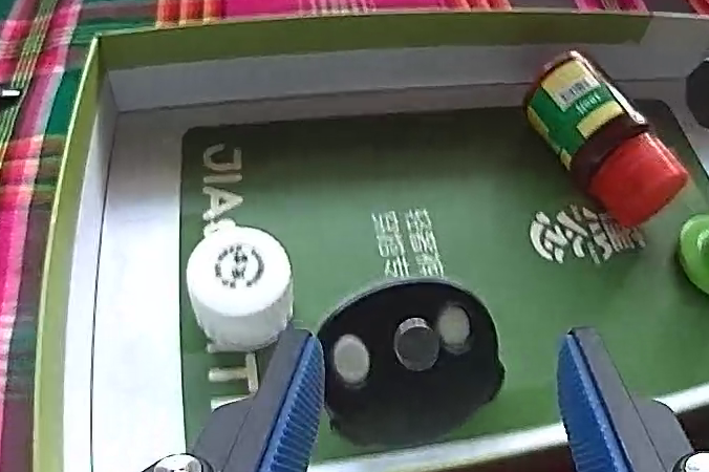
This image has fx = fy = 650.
Prompt: Reading this image like a line of Arabic text, which would you reach first, the red cap located at (641, 176) or the white bottle cap located at (239, 280)?
Response: the red cap

Prompt: Moving sideways at a steady speed, the white bottle cap located at (239, 280) would exit the picture slowest by heading which way, right or left?
Response: right

